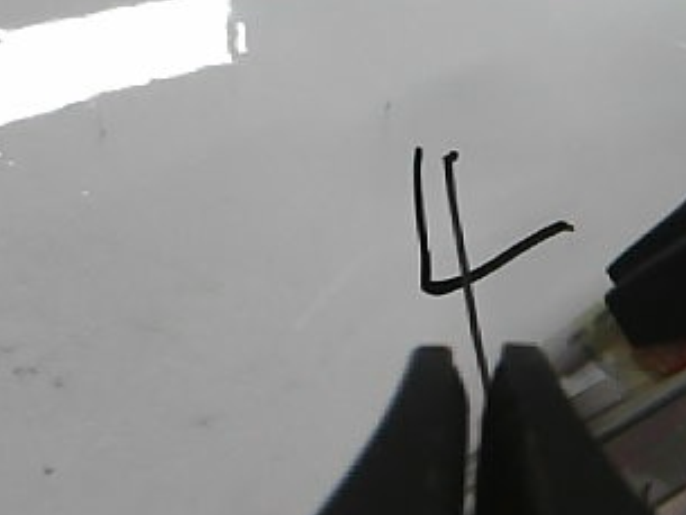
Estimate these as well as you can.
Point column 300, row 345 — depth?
About 39 centimetres.
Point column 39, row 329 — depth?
About 35 centimetres.
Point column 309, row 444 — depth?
About 37 centimetres.
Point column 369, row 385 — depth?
About 39 centimetres.
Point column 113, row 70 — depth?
About 39 centimetres.
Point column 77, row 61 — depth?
About 39 centimetres.
